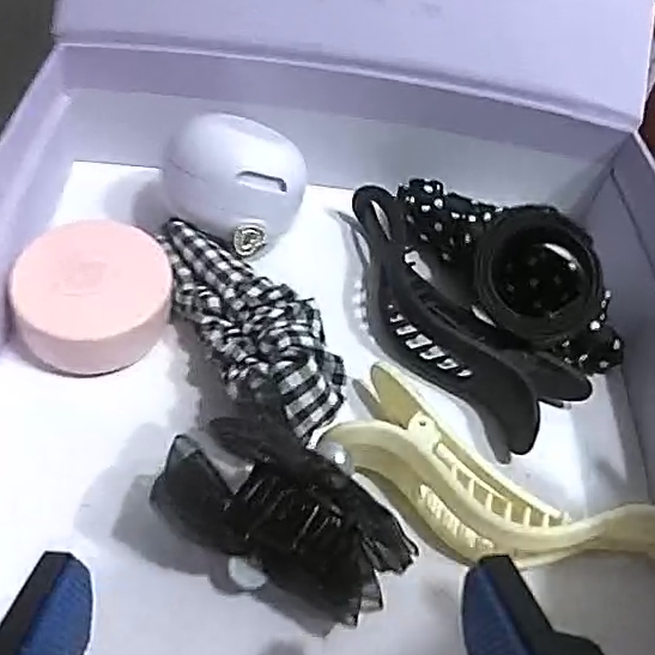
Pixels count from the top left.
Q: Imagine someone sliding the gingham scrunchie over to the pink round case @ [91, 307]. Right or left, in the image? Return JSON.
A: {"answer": "left"}
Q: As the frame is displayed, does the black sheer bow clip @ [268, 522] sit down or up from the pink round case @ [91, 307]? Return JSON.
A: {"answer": "down"}
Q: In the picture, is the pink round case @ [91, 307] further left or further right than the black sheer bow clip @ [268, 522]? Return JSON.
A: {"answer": "left"}
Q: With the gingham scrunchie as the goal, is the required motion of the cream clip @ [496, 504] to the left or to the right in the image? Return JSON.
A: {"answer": "left"}
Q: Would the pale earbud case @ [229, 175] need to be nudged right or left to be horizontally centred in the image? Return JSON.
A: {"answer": "right"}
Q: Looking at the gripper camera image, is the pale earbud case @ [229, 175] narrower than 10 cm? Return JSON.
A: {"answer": true}
